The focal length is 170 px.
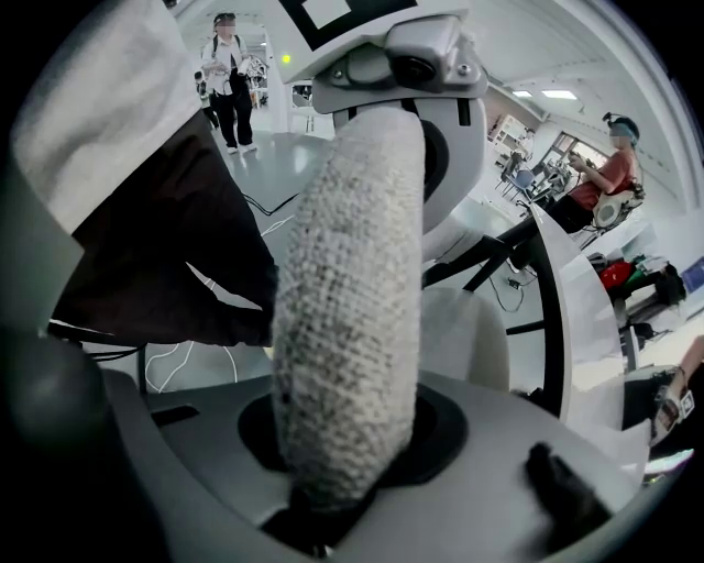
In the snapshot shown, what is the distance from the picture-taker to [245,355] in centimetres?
70.6

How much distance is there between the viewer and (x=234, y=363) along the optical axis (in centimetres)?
67.4

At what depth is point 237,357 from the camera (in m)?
0.690

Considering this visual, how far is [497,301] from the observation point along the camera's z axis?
1064 millimetres
